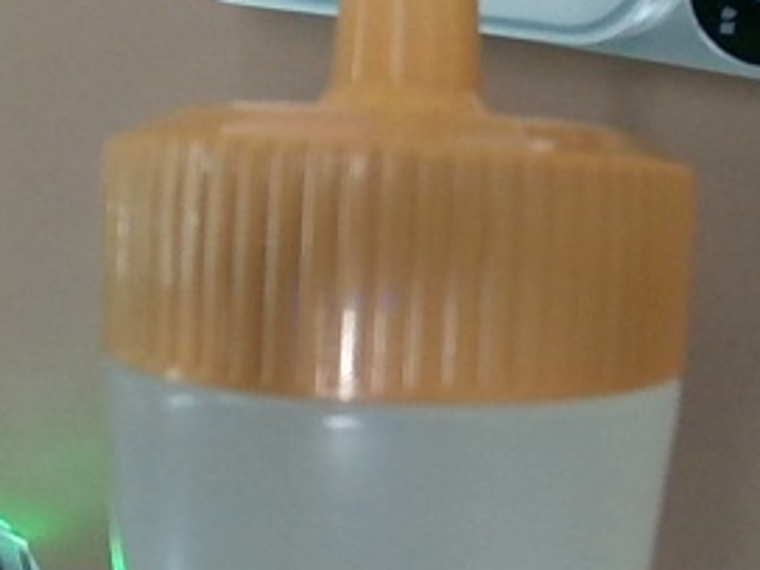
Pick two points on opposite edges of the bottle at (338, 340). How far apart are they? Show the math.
Real size ~ 4.5 cm
Edges: (107, 340), (683, 340)
Apparent size = 683 - 107 = 576 px
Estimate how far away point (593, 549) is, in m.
0.128
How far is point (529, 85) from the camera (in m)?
0.305
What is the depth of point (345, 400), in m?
0.075
